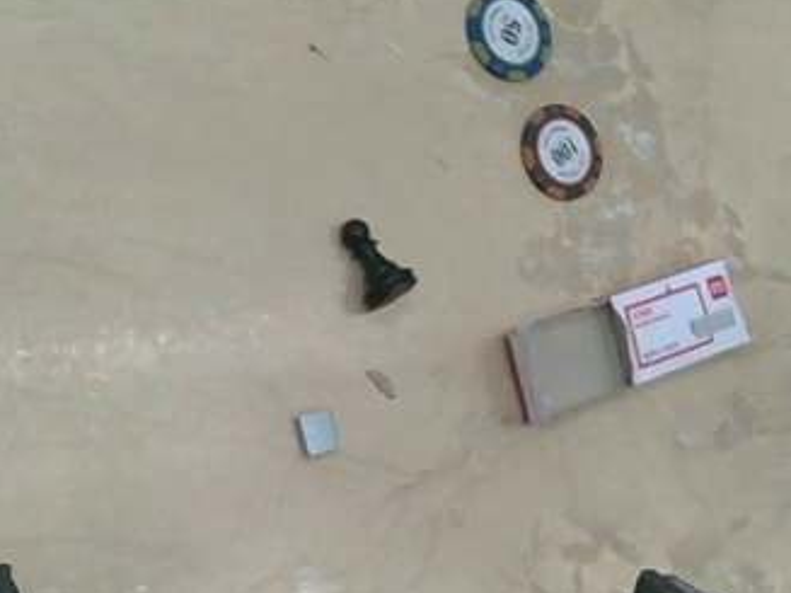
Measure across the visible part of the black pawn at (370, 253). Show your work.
True size: about 3.4 cm
Endpoints: (352, 218), (394, 300)
Size in the image = sqrt((394 - 352)^2 + (300 - 218)^2) = 92 px
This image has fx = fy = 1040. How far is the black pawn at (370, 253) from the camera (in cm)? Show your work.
Distance = focal length * true size / size in the image = 1040 * 3.4 / 92 = 38.4 cm
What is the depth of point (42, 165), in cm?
33.7
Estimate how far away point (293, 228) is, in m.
0.38
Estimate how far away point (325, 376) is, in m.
0.38
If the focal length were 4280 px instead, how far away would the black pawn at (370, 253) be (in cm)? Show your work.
Distance = focal length * true size / size in the image = 4280 * 3.4 / 92 = 158.2 cm
